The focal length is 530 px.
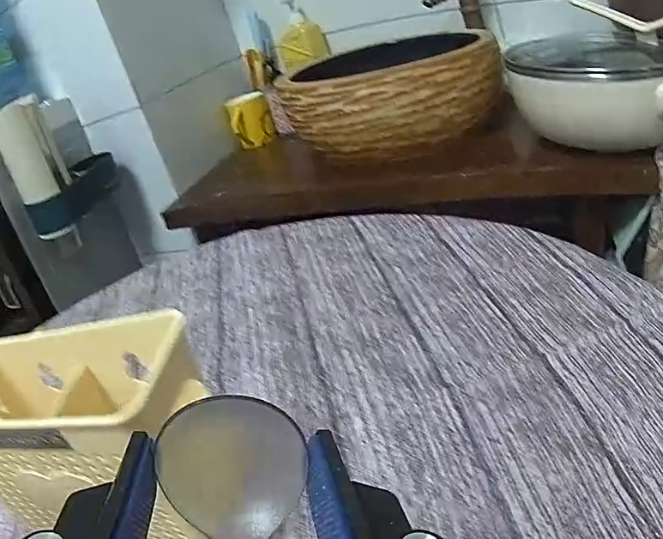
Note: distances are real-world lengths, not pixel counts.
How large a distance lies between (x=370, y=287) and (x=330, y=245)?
0.111 m

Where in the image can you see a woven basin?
[394, 93]

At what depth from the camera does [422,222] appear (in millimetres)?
591

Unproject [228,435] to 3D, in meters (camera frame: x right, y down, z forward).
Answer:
(-0.024, 0.040, 0.121)

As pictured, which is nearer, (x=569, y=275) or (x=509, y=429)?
(x=509, y=429)

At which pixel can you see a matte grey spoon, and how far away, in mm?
[235, 471], 118 mm

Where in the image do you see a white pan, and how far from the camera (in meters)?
[599, 93], 0.555 meters

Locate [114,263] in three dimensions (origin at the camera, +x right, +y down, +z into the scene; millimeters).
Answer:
(-428, -17, 986)

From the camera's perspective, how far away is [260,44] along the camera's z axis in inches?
42.64

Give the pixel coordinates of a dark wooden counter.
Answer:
[402, 179]

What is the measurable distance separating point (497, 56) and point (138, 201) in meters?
0.704

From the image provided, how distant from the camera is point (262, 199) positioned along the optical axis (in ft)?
2.634

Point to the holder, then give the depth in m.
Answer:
(59, 437), 0.185 m

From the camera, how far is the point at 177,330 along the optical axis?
0.728 ft

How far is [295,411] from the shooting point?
0.374 meters

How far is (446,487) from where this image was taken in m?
0.292

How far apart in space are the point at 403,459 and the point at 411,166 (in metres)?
0.505

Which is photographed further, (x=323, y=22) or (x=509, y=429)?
(x=323, y=22)

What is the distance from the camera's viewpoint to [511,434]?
1.028 ft

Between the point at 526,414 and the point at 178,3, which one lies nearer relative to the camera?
the point at 526,414

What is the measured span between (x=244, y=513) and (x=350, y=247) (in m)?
0.474

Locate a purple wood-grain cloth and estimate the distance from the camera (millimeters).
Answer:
(488,360), 378 millimeters

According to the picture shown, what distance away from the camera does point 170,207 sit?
893 mm
